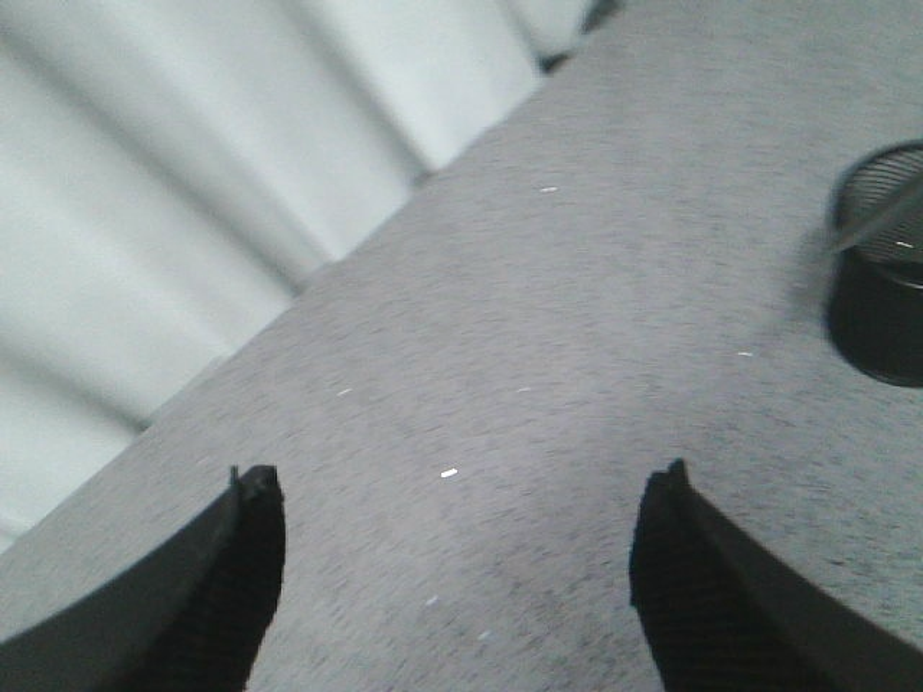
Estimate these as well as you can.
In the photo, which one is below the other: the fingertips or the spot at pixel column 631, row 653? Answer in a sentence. The spot at pixel column 631, row 653 appears below the fingertips in the photo.
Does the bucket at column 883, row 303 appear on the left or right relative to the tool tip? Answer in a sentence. With respect to the fingers, the bucket is located on the right.
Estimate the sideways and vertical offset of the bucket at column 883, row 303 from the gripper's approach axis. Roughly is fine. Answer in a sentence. To center the bucket at column 883, row 303 on the tool axis, the gripper moves 20cm to the right and 4cm down.
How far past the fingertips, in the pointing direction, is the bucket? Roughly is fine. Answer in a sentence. For the fingertips to be even with the bucket, the arm must advance 22cm.
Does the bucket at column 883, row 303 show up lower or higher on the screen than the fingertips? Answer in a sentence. In the picture, the bucket at column 883, row 303 appears higher than the fingertips.
